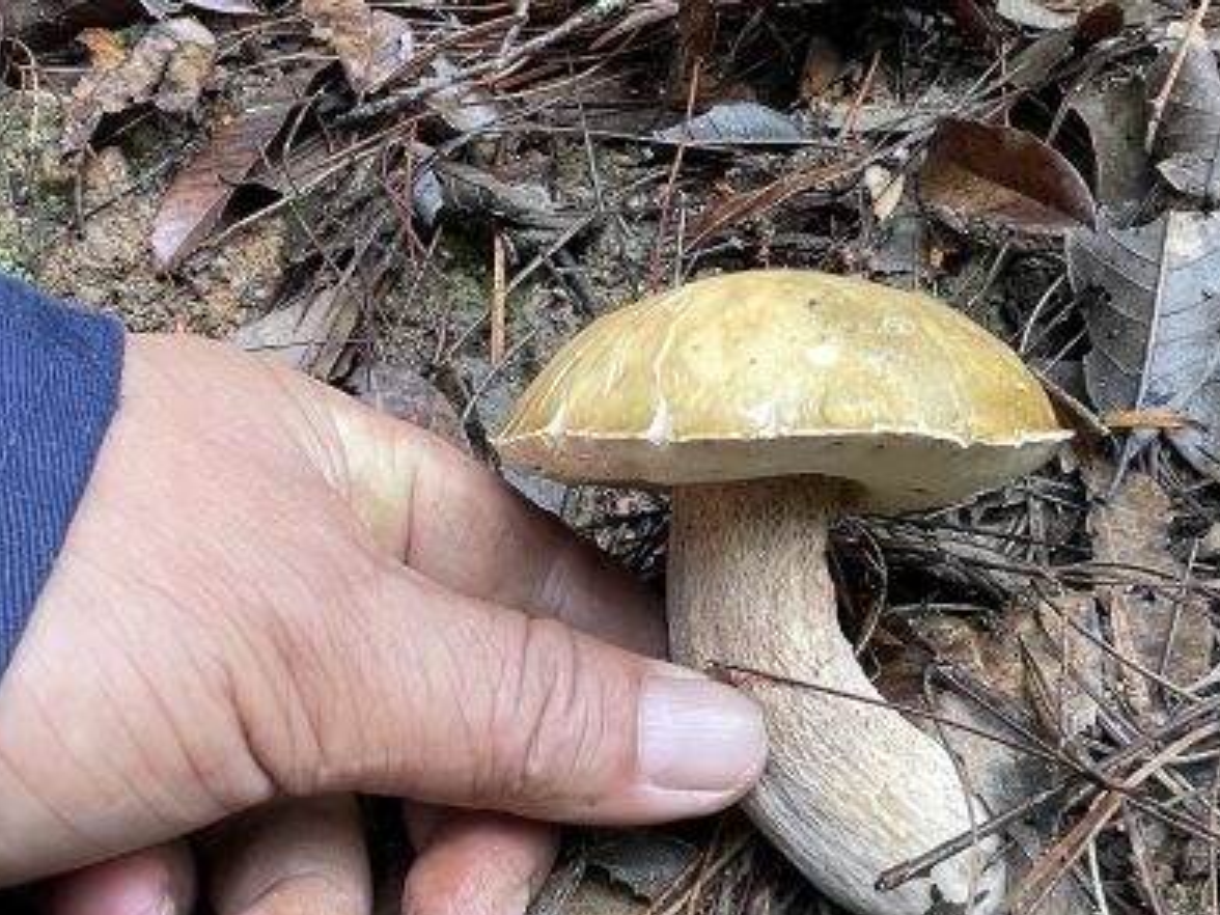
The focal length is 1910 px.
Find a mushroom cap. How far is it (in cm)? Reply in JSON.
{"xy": [788, 396], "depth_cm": 24.6}
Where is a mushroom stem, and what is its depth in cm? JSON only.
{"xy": [813, 732], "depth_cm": 28.6}
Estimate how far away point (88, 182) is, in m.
0.415
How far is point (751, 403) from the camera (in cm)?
24.6
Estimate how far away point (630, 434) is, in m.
0.252
